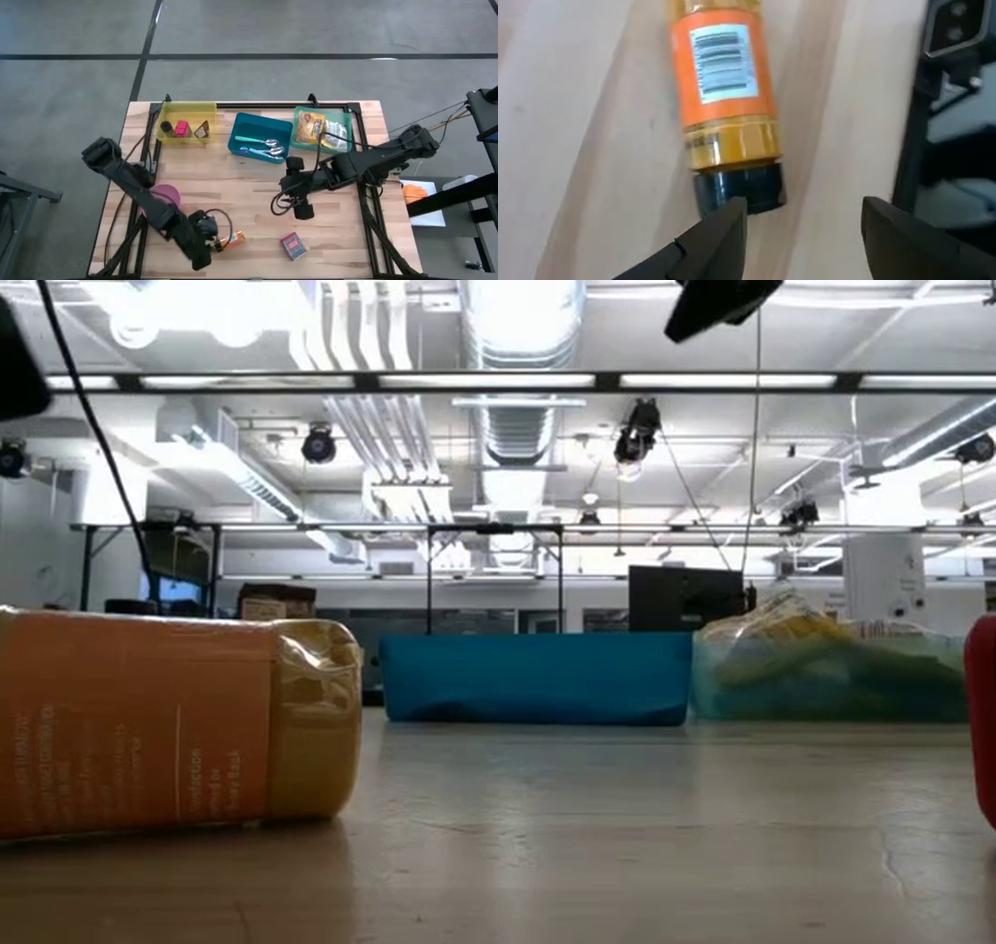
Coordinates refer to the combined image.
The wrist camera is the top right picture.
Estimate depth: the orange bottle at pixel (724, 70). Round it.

0.16m

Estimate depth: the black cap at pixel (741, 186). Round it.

0.15m

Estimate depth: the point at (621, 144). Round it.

0.18m

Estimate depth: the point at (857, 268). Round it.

0.22m

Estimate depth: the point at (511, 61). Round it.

0.17m

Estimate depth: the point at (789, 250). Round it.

0.20m

